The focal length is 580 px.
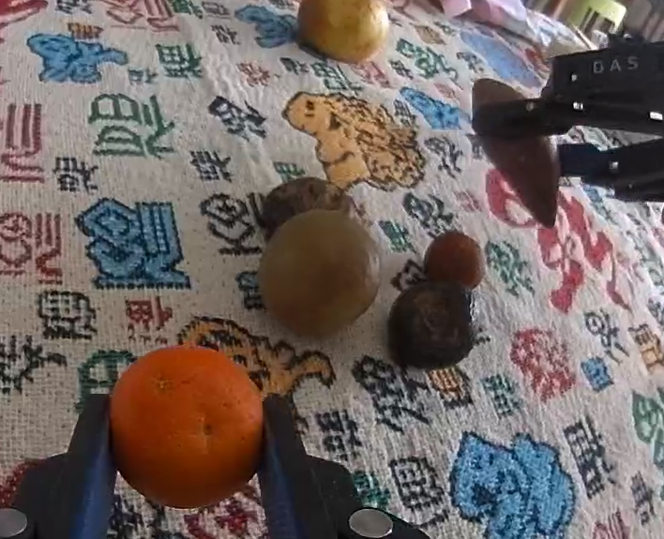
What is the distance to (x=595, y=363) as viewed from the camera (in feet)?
1.037

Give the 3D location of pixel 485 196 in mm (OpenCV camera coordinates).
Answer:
(104, -47, 375)

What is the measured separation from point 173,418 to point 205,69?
292 mm

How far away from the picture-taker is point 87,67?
0.304 meters

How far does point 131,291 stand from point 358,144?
18.4cm

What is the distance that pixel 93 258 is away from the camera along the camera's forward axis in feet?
0.732

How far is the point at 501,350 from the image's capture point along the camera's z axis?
0.287 metres

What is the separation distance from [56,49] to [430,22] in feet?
1.306

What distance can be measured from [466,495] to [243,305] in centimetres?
12.4

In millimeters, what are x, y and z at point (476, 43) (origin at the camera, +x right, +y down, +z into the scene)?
(166, -236, 578)

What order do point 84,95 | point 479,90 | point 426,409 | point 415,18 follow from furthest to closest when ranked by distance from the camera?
1. point 415,18
2. point 479,90
3. point 84,95
4. point 426,409

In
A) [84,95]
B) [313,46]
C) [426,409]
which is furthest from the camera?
[313,46]

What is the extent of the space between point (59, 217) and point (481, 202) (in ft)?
0.843

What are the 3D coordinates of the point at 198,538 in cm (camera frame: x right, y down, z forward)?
(-4.0, 8.9, 17.2)

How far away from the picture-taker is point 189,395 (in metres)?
0.101

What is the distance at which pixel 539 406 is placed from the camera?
0.274 m

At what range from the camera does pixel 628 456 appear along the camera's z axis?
0.916 ft

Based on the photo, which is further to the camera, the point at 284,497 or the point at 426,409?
the point at 426,409

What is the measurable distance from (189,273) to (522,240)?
0.727 ft

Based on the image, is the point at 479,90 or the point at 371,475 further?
the point at 479,90

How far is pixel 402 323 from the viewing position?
0.247 meters

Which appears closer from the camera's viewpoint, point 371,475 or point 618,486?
point 371,475

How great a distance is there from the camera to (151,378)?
0.331 ft
